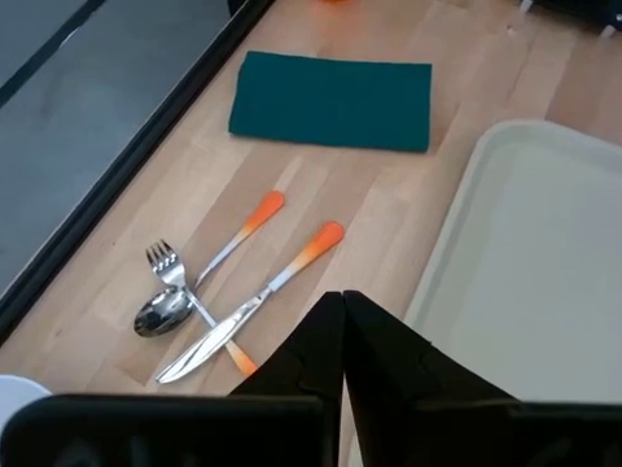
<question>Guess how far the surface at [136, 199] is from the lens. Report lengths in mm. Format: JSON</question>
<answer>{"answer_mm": 455}</answer>
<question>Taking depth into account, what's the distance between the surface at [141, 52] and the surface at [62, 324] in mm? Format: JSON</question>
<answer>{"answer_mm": 1628}</answer>
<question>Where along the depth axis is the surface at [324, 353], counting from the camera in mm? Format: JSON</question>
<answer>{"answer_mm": 71}</answer>
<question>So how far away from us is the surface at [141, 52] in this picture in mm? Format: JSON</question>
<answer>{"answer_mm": 1710}</answer>
